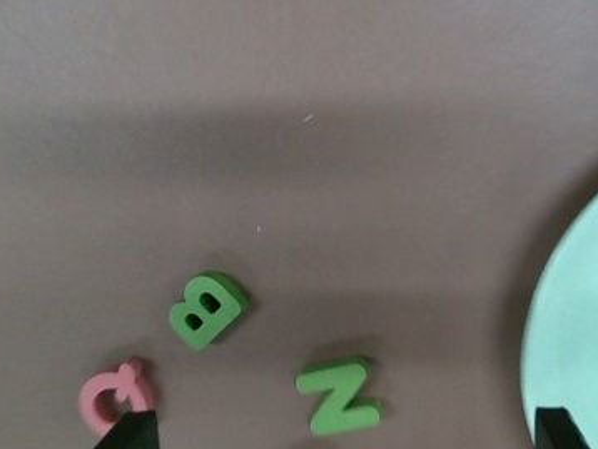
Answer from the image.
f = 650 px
Q: From this vantage point, how far off is the point at (134,379)?
A: 11.9 inches
Q: Which would the camera see as farther away: the point at (97,261) or the point at (465,37)?
A: the point at (97,261)
Q: Between the point at (380,30) and the point at (14,329), which is further from where the shot was taken?
A: the point at (14,329)
Q: Kindly provide the distance between the point at (97,261) and the point at (465,37).
A: 7.3 inches
Q: How much distance separates the camera from the point at (177,25)?
A: 10.6 inches
Q: So how far away from us is the point at (343,129) in this picture?
A: 10.3 inches
